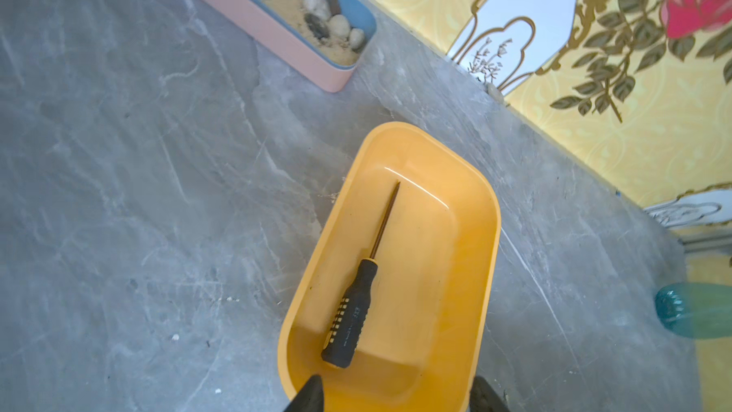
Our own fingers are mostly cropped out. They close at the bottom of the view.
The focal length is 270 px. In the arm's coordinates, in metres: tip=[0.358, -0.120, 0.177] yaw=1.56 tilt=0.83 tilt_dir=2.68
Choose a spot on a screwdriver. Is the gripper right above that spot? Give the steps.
Screwdriver: pixel (343, 334)
Spot straight below the gripper: (310, 344)
Gap right in the image ≈ 0.024 m
Gap up in the image ≈ 0.009 m
Image right, in the arm's axes = (cos(yaw), sin(yaw)) = (cos(1.56), sin(1.56)) = (0.011, 1.000)
Image up, in the arm's axes = (-sin(yaw), cos(yaw)) = (-1.000, 0.011)
Move = gap right × image right + gap up × image up = 0.024 × (0.011, 1.000) + 0.009 × (-1.000, 0.011) = (-0.009, 0.024) m
Target = tip + move = (0.358, -0.120) + (-0.009, 0.024) = (0.349, -0.096) m
Length of the move = √((-0.009)² + 0.024²) = 0.026 m
Lined up (within 0.02 m)? 0.026 ≥ 0.02, so no
